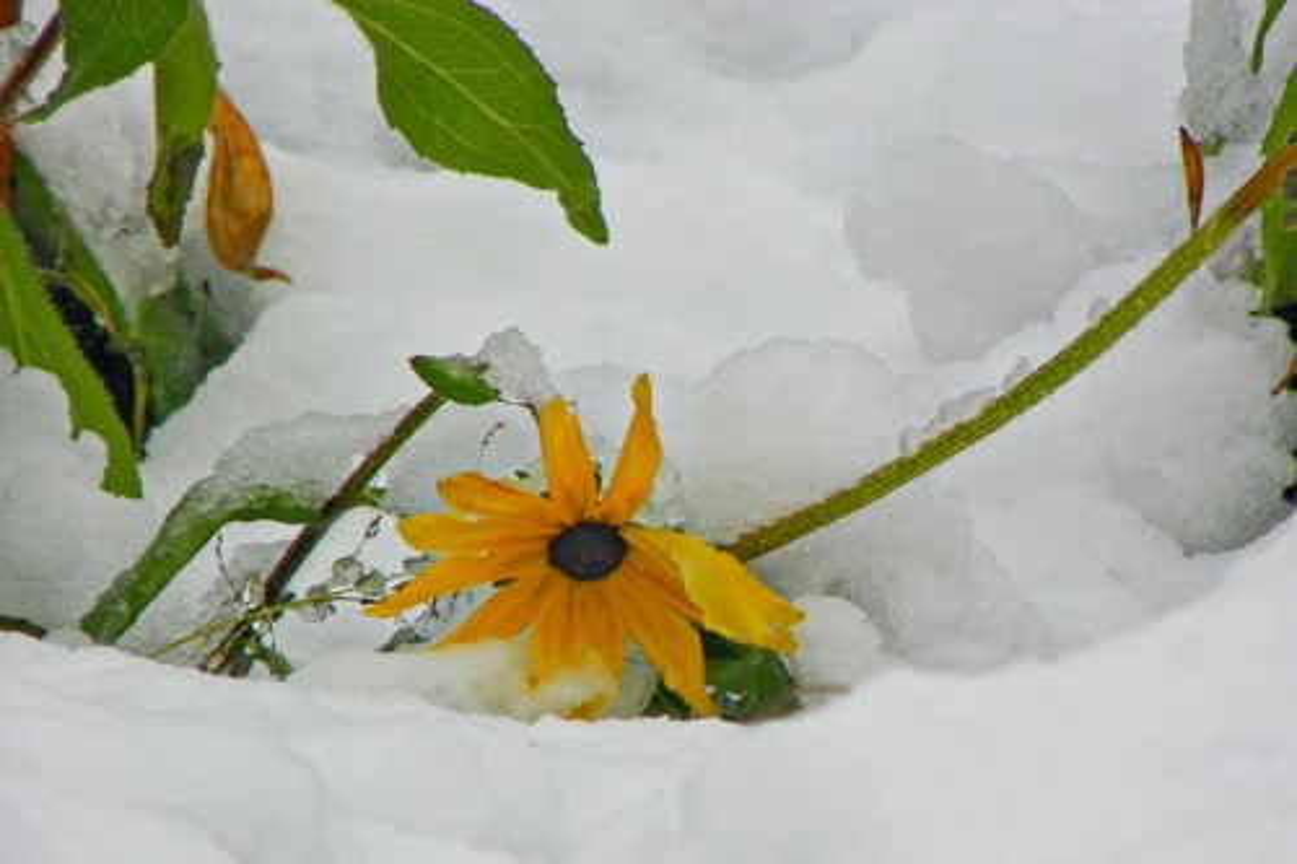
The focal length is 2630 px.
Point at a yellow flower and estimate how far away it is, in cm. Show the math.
Location: (587, 564)
Endpoints: (400, 522), (789, 631)
Apparent size = √((789 − 400)² + (631 − 522)²) = 404 px
True size ≈ 7.6 cm
Distance = focal length × true size ÷ apparent size = 2630 × 7.6 ÷ 404 = 49.5 cm
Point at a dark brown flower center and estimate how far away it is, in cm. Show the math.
Location: (587, 551)
Endpoints: (551, 556), (623, 546)
Apparent size = √((623 − 551)² + (556 − 546)²) = 73 px
True size ≈ 1.4 cm
Distance = focal length × true size ÷ apparent size = 2630 × 1.4 ÷ 73 = 50.4 cm
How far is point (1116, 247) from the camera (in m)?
0.663
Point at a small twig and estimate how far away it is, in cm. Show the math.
Location: (322, 528)
Endpoints: (206, 670), (431, 393)
Apparent size = √((431 − 206)² + (670 − 393)²) = 357 px
True size ≈ 7.1 cm
Distance = focal length × true size ÷ apparent size = 2630 × 7.1 ÷ 357 = 52.3 cm
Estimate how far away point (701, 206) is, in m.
0.764
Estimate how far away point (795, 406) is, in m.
0.536
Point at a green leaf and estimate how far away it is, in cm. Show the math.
Location: (188, 546)
Endpoints: (81, 624), (273, 486)
Apparent size = √((273 − 81)² + (624 − 486)²) = 236 px
True size ≈ 4.6 cm
Distance = focal length × true size ÷ apparent size = 2630 × 4.6 ÷ 236 = 51.3 cm
